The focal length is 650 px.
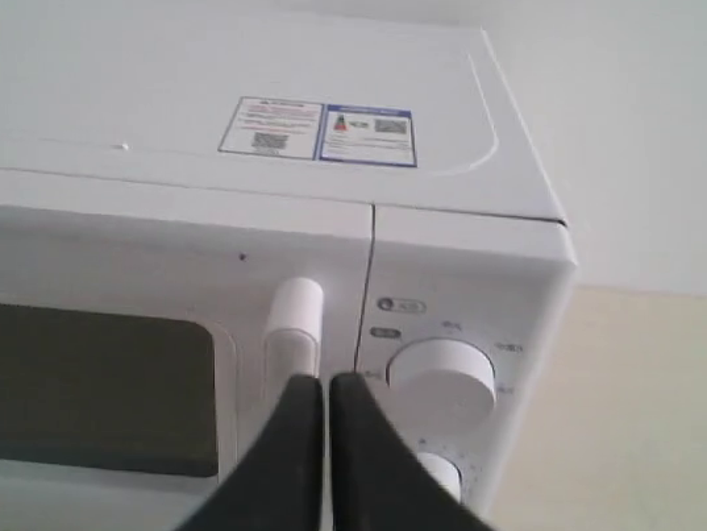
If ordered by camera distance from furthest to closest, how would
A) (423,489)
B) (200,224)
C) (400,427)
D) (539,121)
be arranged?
1. (539,121)
2. (400,427)
3. (200,224)
4. (423,489)

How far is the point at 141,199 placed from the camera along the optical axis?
0.259 m

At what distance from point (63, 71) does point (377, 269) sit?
8.77 inches

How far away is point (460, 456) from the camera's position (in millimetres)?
320

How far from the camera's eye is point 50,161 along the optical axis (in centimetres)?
27.4

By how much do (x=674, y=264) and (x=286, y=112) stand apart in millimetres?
468

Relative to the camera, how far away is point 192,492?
0.364m

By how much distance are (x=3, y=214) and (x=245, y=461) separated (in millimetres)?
208

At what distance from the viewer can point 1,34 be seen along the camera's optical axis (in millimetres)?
388

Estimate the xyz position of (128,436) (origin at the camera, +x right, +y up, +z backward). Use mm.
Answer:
(-117, -89, -338)

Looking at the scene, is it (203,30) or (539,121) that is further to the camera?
(539,121)

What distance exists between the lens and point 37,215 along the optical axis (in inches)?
9.76

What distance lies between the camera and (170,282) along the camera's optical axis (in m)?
0.262

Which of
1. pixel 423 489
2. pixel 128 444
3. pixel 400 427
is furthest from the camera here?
pixel 128 444

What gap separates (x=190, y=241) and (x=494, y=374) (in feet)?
0.464

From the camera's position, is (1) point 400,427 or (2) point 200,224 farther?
(1) point 400,427

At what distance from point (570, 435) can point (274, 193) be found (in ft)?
1.159

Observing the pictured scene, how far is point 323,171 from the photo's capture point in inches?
11.24

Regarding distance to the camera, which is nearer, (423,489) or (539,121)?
(423,489)

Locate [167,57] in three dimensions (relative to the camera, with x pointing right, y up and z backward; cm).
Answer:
(-11.1, 12.5, -38.3)

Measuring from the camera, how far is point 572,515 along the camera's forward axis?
1.494 ft

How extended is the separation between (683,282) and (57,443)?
1.899 feet

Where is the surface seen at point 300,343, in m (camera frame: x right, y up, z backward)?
(-0.019, -0.028, -0.237)
